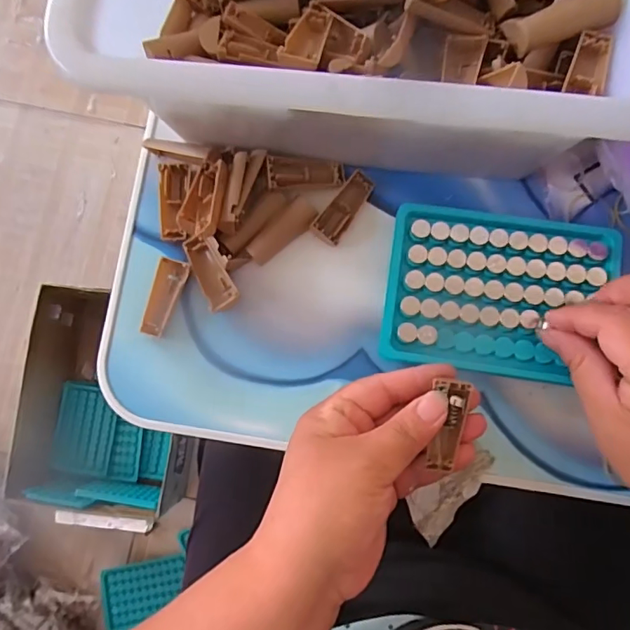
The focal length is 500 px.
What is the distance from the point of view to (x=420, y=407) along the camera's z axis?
26.2 centimetres

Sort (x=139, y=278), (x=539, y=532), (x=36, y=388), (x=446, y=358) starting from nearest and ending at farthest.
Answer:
(x=446, y=358) → (x=139, y=278) → (x=539, y=532) → (x=36, y=388)

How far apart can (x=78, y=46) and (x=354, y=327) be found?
205 mm

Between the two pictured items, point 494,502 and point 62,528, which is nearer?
point 494,502

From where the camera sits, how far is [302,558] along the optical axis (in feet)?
0.719

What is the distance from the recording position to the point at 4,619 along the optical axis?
0.689m

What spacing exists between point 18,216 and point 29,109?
22.1 cm

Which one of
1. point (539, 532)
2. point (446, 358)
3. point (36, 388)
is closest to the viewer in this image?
point (446, 358)

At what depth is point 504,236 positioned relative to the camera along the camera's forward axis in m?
0.299

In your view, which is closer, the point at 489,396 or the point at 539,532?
the point at 489,396

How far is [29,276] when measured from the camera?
2.902 feet

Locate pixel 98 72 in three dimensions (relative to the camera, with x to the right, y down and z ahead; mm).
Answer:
(-104, -116, 241)

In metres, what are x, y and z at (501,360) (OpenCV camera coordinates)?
(0.110, 0.027, 0.296)

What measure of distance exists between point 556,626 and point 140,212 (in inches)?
15.85

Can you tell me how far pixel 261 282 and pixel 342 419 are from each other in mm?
108

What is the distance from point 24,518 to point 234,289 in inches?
29.02

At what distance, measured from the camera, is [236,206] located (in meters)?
0.300

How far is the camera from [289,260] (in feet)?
1.057

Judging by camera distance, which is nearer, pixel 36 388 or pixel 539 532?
pixel 539 532

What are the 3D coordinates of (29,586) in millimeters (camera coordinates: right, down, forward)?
(-446, 424, 786)

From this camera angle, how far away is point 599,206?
0.323 meters

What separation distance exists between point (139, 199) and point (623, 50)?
28.9cm

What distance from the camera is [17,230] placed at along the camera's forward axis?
930mm
